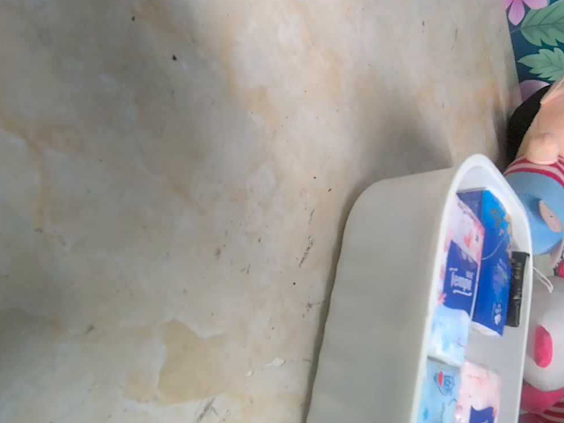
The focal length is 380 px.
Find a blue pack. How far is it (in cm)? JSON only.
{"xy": [494, 287], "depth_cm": 21.8}
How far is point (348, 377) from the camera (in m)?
0.183
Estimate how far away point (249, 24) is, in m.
0.168
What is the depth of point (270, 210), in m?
0.181
